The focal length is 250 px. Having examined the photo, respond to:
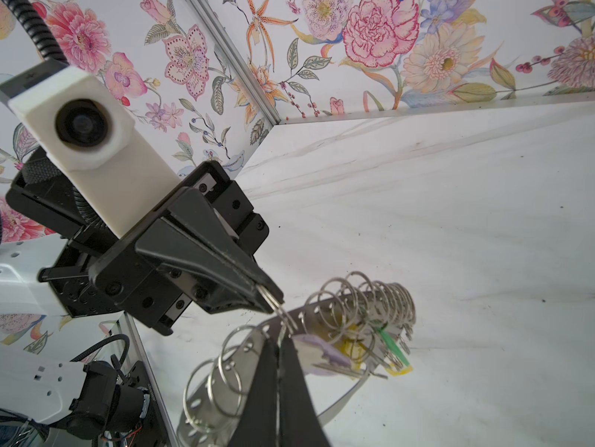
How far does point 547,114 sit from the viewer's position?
39.0 cm

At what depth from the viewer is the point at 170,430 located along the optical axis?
420 millimetres

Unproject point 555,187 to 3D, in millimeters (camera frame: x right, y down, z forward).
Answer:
(318, -43, 337)

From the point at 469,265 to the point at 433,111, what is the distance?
330mm

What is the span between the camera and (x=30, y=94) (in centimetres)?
8.6

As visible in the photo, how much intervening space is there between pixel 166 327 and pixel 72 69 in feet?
0.47

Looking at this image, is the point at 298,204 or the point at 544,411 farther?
the point at 298,204

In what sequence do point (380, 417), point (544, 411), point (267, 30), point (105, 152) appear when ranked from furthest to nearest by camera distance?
point (267, 30)
point (380, 417)
point (544, 411)
point (105, 152)

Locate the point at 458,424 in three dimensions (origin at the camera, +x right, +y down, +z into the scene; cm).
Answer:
(15.6, 18.3, 26.9)

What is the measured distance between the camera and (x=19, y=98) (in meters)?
0.09

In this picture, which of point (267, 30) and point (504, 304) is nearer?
point (504, 304)

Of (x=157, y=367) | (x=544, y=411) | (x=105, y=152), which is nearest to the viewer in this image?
(x=105, y=152)

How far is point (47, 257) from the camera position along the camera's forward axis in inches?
7.89

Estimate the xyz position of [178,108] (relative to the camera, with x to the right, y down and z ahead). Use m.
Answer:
(-0.345, -0.313, 0.678)

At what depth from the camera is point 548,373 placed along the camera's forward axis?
0.26 m

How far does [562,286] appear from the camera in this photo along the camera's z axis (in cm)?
28.6

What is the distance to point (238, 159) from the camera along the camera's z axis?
846mm

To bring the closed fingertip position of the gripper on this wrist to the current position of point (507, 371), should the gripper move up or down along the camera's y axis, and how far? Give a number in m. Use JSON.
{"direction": "down", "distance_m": 0.089}

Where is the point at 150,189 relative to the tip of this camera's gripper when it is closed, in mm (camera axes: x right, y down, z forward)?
(-81, -66, 49)

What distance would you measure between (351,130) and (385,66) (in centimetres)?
14.0

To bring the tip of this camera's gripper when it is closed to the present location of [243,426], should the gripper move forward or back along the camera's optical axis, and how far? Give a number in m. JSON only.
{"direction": "back", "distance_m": 0.037}

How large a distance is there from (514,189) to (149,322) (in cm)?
44.6

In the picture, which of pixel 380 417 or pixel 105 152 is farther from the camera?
pixel 380 417

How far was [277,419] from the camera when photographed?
0.222 feet

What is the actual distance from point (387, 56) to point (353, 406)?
56.9 cm

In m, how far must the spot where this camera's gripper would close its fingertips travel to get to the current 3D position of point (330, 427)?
0.29

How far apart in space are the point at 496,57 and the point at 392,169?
0.724ft
